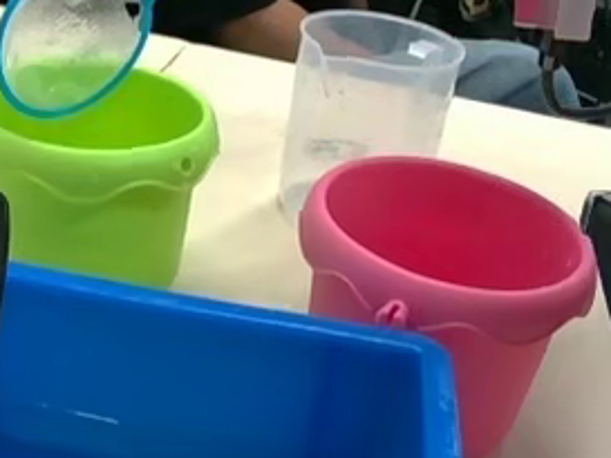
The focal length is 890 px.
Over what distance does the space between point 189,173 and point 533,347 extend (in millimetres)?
149

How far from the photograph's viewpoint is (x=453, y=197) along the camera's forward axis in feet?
1.280

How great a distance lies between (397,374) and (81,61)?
8.01 inches

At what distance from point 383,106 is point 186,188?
0.401ft

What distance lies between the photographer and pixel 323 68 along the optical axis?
431 mm

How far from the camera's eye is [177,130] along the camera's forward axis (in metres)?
0.402

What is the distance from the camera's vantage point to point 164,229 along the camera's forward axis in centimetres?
36.8

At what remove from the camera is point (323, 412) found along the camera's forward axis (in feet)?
0.960

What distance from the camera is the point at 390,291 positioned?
0.998 feet

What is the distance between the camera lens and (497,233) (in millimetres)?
385

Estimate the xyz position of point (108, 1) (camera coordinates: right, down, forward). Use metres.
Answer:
(-0.088, -0.100, 0.378)

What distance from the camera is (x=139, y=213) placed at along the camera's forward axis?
1.157 feet

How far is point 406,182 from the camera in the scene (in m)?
0.388

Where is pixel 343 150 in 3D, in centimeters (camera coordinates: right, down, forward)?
(1.8, -4.1, 46.3)

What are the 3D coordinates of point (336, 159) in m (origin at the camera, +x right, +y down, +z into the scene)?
(0.015, -0.037, 0.468)
